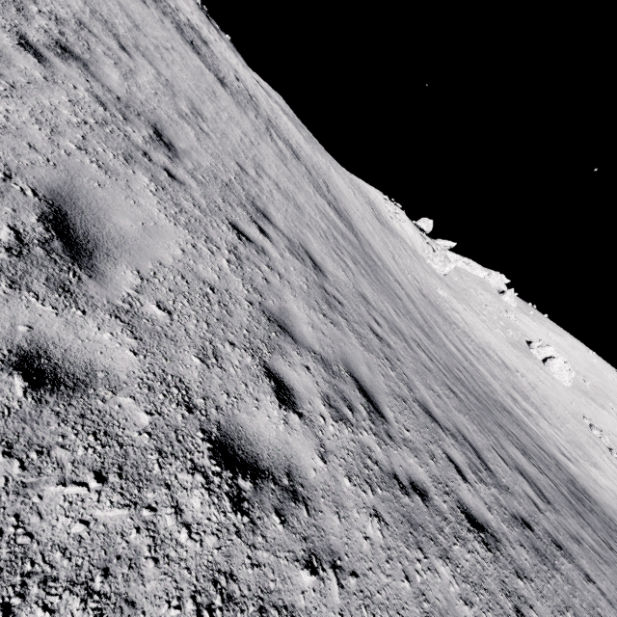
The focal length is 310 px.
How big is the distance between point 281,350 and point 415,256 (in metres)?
41.2

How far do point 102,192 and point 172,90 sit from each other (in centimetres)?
703

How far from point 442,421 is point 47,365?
22.9ft

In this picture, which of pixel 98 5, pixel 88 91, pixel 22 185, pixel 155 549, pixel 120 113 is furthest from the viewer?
pixel 98 5

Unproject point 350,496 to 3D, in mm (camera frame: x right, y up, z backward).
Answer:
(399, -1782, -2932)

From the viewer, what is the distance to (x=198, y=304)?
127 inches

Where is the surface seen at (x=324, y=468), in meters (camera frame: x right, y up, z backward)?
(0.15, -1.52, -2.94)

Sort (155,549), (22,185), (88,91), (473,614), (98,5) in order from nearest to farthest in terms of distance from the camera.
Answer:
(155,549) → (22,185) → (473,614) → (88,91) → (98,5)

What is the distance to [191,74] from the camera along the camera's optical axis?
11062 millimetres

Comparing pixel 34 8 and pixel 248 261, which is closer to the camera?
pixel 248 261

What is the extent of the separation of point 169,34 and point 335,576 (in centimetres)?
1726

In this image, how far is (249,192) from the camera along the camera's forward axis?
7.72 meters

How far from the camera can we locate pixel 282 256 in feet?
20.7

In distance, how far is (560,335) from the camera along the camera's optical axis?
204ft

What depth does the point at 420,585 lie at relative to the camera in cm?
278

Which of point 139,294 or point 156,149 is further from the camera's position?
point 156,149

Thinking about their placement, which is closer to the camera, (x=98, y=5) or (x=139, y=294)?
(x=139, y=294)

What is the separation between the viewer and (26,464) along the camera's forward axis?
1.45 metres

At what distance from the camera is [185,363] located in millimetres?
2570

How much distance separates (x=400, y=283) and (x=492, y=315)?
3649 centimetres

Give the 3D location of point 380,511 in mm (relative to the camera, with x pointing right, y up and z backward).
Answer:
(720, -2035, -3094)

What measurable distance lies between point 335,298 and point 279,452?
190 inches

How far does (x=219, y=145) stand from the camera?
27.7 ft
